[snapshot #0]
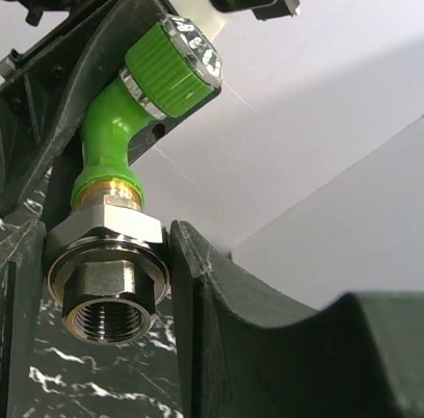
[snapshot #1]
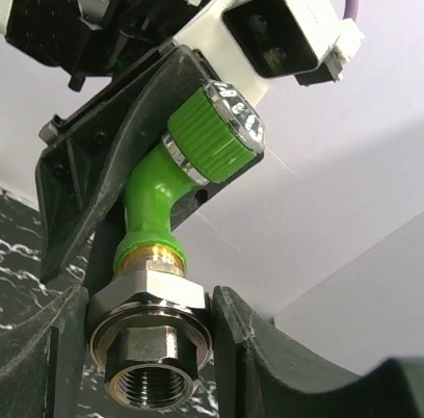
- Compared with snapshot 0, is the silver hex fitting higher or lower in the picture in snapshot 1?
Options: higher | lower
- lower
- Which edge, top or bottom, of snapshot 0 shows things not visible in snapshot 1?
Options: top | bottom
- bottom
